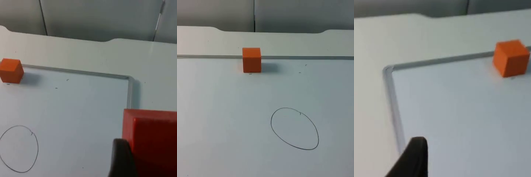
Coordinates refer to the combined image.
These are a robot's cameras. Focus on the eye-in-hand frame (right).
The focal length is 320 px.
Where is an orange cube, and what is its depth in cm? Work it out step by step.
Pixel: (512, 59)
Edge pixels: (493, 58), (529, 58)
Span in pixels = 529 - 493 = 36 px
Physical span: about 7.0 cm
Distance from the camera = focal length * physical span / span in pixels = 320 * 7.0 / 36 = 62.2 cm
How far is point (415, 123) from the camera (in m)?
0.536
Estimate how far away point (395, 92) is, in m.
0.587
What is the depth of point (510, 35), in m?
0.748
